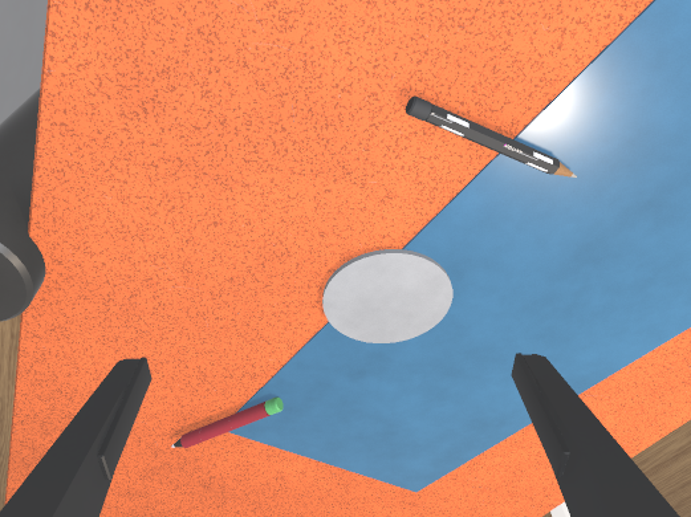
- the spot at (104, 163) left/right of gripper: left
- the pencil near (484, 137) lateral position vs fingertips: right 9 cm
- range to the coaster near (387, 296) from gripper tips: 23 cm
